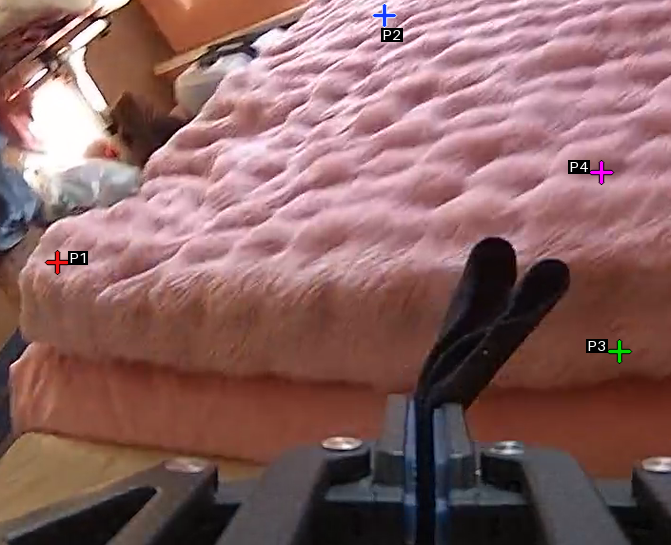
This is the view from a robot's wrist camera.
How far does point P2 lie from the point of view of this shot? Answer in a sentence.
Looking through the camera, point P2 is about 42.4 inches away.
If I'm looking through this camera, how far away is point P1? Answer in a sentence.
The depth at point P1 is 29.4 inches.
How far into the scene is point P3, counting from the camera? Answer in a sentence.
Along the camera's viewing axis, point P3 is 17.3 inches out.
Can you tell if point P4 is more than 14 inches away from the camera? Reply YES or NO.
YES
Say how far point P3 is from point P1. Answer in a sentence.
The segment joining point P3 and point P1 has a length of 23.1 inches.
